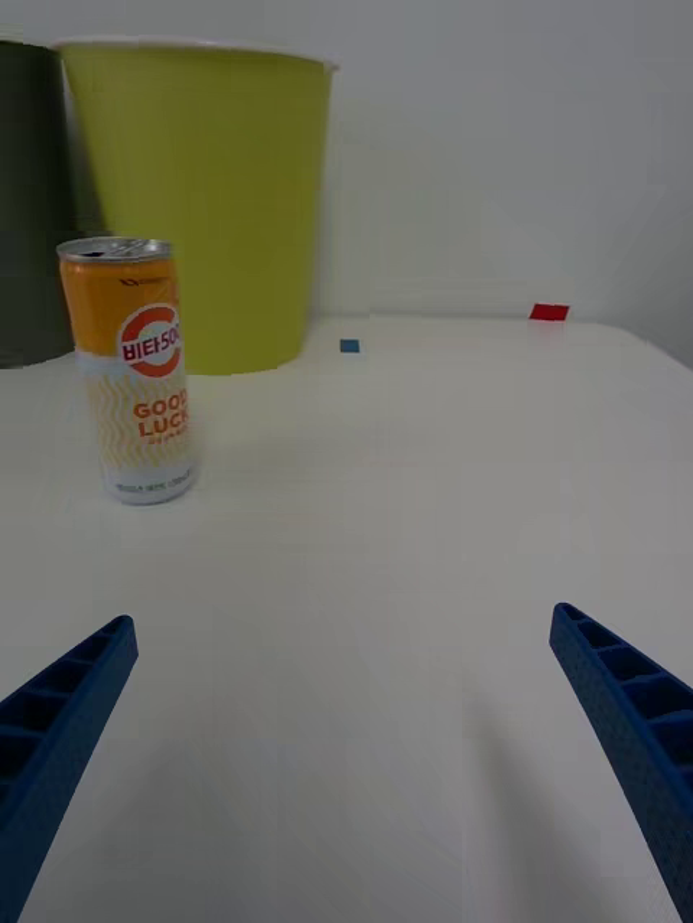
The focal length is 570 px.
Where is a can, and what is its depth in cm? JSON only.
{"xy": [123, 309], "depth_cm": 25.5}
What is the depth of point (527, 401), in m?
0.46
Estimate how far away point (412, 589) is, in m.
0.26
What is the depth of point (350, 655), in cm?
22.9
